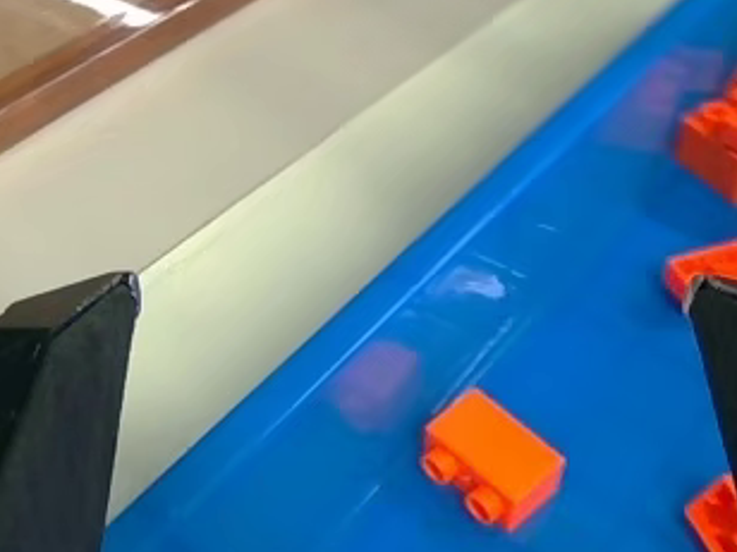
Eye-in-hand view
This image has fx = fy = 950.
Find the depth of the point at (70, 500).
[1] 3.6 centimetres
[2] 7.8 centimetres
[2] 7.8 centimetres
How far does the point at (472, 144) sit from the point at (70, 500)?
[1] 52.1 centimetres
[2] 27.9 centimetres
[2] 27.9 centimetres
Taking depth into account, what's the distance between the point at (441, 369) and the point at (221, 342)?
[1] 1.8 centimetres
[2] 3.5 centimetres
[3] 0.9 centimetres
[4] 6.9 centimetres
[4] 6.9 centimetres
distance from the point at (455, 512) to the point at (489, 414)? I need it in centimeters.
2.6 centimetres
